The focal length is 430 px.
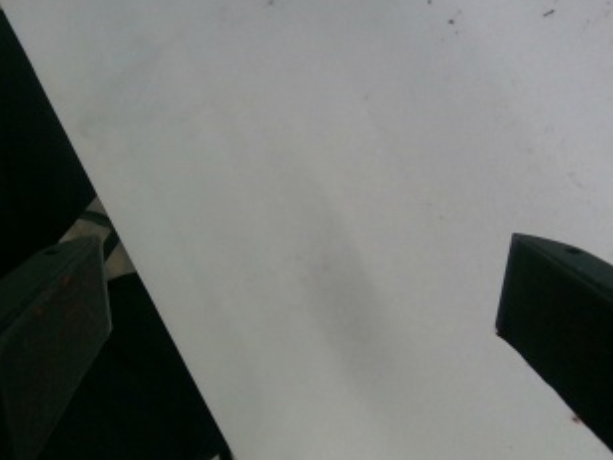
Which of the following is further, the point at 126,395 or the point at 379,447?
the point at 126,395

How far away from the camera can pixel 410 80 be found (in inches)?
7.95

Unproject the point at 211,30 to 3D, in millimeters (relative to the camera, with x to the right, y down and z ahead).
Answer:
(-45, -96, 203)

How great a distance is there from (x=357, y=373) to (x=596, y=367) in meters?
0.142

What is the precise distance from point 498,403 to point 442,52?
0.530 ft

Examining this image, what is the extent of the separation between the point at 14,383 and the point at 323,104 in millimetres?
173

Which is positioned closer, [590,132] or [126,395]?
[590,132]

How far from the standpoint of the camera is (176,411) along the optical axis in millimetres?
307

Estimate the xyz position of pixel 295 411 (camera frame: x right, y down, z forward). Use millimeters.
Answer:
(-6, 87, 209)

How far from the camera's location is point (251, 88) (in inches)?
8.01

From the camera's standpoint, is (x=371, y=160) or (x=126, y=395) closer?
(x=371, y=160)

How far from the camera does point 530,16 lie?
0.655 feet

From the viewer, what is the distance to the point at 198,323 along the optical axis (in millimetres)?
208

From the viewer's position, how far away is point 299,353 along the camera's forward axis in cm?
20.8

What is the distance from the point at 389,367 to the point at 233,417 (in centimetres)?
7.9

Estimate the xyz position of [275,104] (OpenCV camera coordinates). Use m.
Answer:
(-0.015, -0.059, 0.203)

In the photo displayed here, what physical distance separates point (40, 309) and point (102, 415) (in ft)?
0.910

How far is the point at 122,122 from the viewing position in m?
0.205

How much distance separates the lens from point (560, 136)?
202mm

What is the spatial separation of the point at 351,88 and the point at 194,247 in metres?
0.106

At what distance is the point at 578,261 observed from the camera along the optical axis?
0.276 ft
